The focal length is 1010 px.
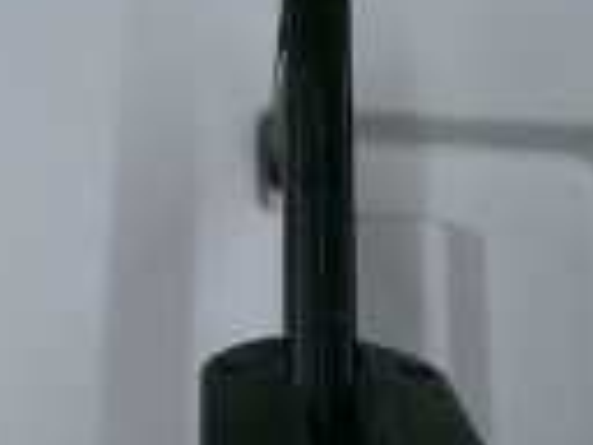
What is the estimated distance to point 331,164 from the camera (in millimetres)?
99

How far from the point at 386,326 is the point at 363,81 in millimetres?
37

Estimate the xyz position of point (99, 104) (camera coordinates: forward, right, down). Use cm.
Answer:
(14.2, -2.8, -1.6)

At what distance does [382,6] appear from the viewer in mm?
160

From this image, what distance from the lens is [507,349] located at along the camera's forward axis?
5.69 inches

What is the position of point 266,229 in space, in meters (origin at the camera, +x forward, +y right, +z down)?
(0.139, -0.004, 0.001)

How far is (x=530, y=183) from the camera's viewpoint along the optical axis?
0.159 meters

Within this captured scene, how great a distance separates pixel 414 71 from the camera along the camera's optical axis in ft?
0.512

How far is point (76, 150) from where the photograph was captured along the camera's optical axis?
0.451 feet

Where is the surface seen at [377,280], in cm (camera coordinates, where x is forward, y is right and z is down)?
(14.6, 1.1, 0.9)

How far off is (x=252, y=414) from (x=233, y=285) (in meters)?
0.047

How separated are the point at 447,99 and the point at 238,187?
36mm

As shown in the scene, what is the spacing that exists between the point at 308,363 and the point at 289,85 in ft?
0.096

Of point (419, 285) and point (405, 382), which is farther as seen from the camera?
point (419, 285)

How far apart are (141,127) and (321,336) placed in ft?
0.191

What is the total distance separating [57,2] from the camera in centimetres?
15.0

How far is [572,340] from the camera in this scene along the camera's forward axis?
148 mm

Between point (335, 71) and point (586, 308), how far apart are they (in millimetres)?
68

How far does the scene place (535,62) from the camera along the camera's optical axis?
0.528ft
